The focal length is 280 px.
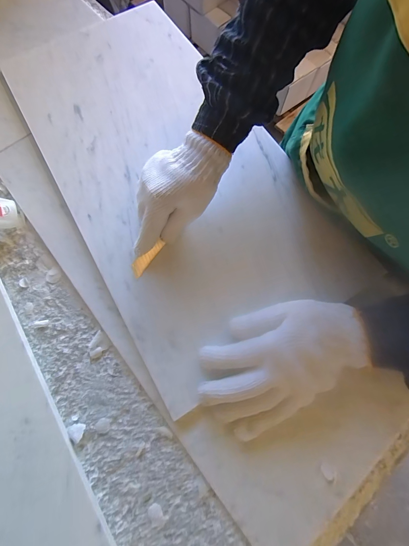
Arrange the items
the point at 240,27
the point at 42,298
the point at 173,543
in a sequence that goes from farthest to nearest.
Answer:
the point at 42,298 → the point at 173,543 → the point at 240,27

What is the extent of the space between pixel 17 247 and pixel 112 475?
11.58 inches

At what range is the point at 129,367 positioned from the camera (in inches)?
13.95

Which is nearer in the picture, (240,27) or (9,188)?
(240,27)

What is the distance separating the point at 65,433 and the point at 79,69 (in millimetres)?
511

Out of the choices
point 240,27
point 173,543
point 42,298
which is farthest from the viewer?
point 42,298

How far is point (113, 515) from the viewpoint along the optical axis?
332mm

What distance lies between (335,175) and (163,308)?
23.9cm

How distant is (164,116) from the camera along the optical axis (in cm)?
40.4

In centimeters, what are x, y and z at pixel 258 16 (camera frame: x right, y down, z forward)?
(5.2, -24.4, 23.4)

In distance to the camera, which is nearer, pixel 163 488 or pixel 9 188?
pixel 163 488

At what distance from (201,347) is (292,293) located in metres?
0.12

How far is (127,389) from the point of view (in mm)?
354

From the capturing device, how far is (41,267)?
0.38m

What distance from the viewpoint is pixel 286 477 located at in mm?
335

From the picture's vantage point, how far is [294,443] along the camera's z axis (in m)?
0.34

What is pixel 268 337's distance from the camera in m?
0.32

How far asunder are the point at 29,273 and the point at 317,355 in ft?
1.18

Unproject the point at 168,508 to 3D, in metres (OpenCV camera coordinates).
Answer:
(-0.038, 0.234, 0.335)

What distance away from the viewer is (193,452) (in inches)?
13.25

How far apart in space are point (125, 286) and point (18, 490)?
225 mm

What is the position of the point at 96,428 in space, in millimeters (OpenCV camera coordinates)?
(-120, 166, 345)

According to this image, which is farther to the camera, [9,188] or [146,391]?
[9,188]
